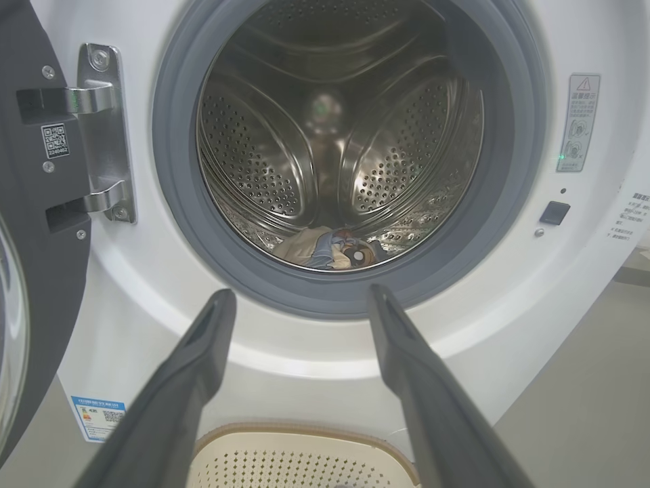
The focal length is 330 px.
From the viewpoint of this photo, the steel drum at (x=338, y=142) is 59 cm away.
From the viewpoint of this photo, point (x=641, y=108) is 25 cm away.
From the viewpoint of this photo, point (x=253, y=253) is 37 cm away.
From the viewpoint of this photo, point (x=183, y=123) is 25 cm away.
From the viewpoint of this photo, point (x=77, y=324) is 32 cm away.
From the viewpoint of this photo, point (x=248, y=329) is 36 cm away.
